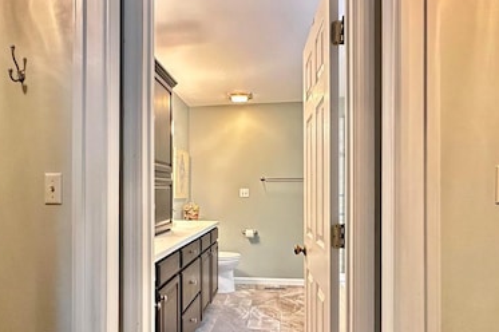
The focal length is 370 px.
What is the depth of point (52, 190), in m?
1.381
